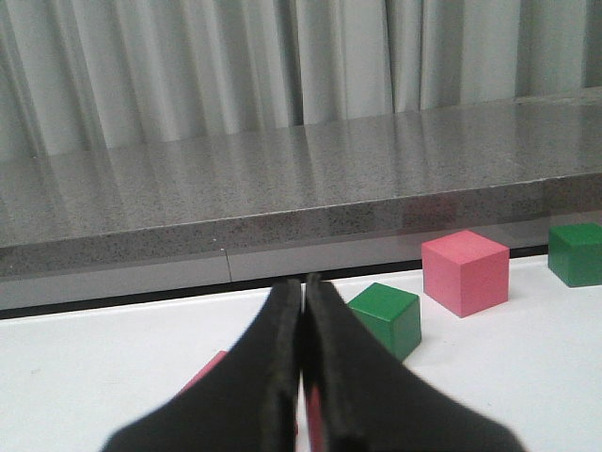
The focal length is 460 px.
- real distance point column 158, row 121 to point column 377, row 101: 0.546 m
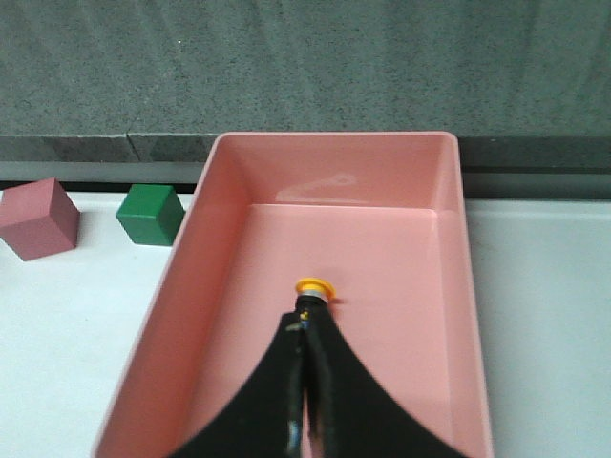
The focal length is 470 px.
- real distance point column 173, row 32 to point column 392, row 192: 0.398 m
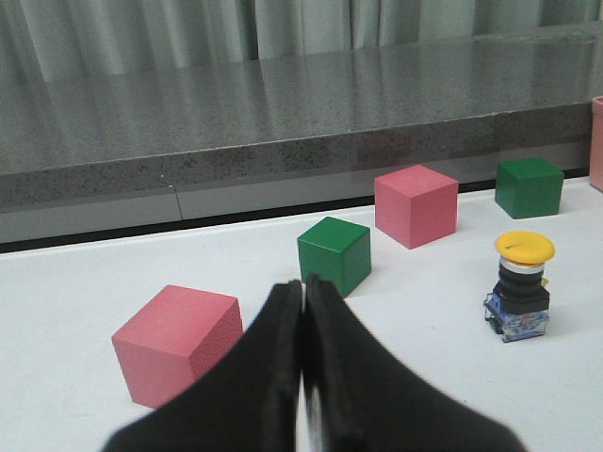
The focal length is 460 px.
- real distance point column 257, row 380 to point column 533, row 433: 0.272 m
